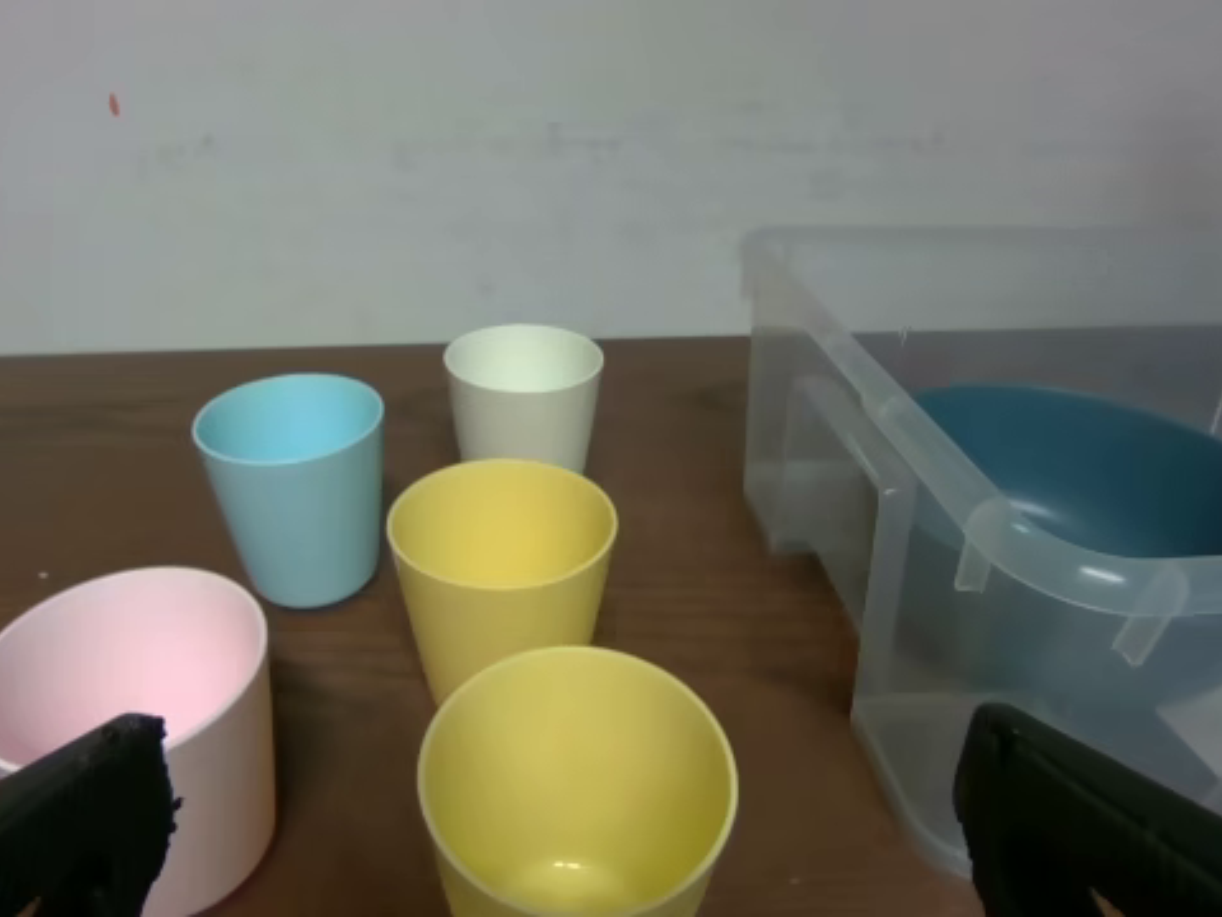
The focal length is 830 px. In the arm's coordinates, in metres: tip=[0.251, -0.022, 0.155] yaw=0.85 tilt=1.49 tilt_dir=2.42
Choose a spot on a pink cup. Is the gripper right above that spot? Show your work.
Pink cup: pixel (148, 640)
Going straight down, the gripper lands: below the picture
Error right in the picture ≈ -0.121 m
Error up in the picture ≈ 0.128 m
Picture right, in the arm's axes = (cos(yaw), sin(yaw)) = (cos(0.85), sin(0.85)) = (0.660, 0.751)
Picture up, in the arm's axes = (-sin(yaw), cos(yaw)) = (-0.751, 0.660)
Move = error right · picture right + error up · picture up = -0.121 · (0.660, 0.751) + 0.128 · (-0.751, 0.660) = (-0.176, -0.006) m
Target = tip + move = (0.251, -0.022) + (-0.176, -0.006) = (0.075, -0.028) m
Length of the move = √((-0.176)² + (-0.006)²) = 0.176 m
Lined up (within 0.02 m)? 0.176 ≥ 0.02, so no
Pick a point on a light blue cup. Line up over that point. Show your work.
Light blue cup: pixel (283, 434)
Going straight down, the gripper lands: below the picture
Error right in the picture ≈ -0.113 m
Error up in the picture ≈ 0.252 m
Picture right, in the arm's axes = (cos(yaw), sin(yaw)) = (cos(0.85), sin(0.85)) = (0.660, 0.751)
Picture up, in the arm's axes = (-sin(yaw), cos(yaw)) = (-0.751, 0.660)
Move = error right · picture right + error up · picture up = -0.113 · (0.660, 0.751) + 0.252 · (-0.751, 0.660) = (-0.264, 0.081) m
Target = tip + move = (0.251, -0.022) + (-0.264, 0.081) = (-0.013, 0.059) m
Length of the move = √((-0.264)² + 0.081²) = 0.276 m
Lined up before the move (within 0.02 m)? 0.276 ≥ 0.02, so no
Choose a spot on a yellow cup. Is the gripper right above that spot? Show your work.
Yellow cup: pixel (500, 526)
Going straight down, the gripper lands: below the picture
Error right in the picture ≈ -0.014 m
Error up in the picture ≈ 0.195 m
Picture right, in the arm's axes = (cos(yaw), sin(yaw)) = (cos(0.85), sin(0.85)) = (0.660, 0.751)
Picture up, in the arm's axes = (-sin(yaw), cos(yaw)) = (-0.751, 0.660)
Move = error right · picture right + error up · picture up = -0.014 · (0.660, 0.751) + 0.195 · (-0.751, 0.660) = (-0.156, 0.118) m
Target = tip + move = (0.251, -0.022) + (-0.156, 0.118) = (0.095, 0.096) m
Length of the move = √((-0.156)² + 0.118²) = 0.196 m
Lined up (within 0.02 m)? 0.196 ≥ 0.02, so no
